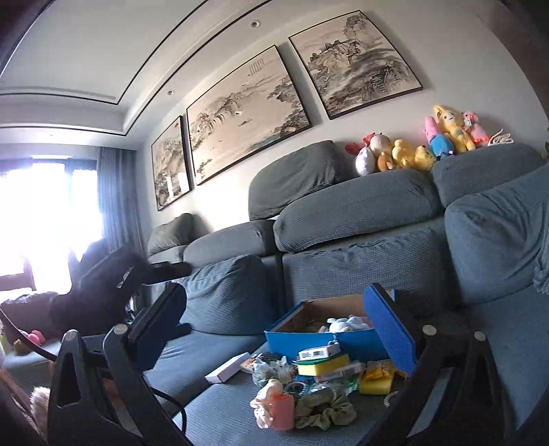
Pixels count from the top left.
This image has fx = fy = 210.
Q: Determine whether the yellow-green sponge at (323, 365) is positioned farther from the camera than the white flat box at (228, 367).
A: no
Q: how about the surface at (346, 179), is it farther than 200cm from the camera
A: no
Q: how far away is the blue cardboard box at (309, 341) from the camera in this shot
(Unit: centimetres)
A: around 42.8cm
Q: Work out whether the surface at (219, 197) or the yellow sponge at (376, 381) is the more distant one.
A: the surface at (219, 197)
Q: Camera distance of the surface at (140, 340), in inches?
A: around 2.4in
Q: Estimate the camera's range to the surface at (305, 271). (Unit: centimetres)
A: around 73.9cm
